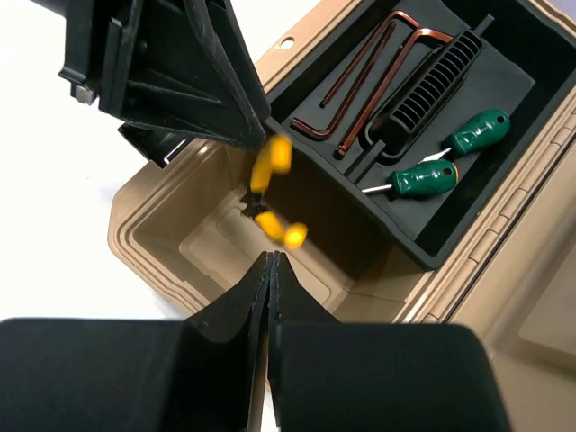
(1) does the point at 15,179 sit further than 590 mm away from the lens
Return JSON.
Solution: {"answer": false}
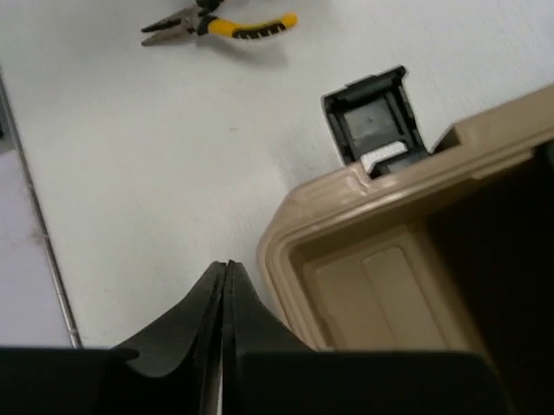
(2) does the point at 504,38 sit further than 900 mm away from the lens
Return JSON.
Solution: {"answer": false}
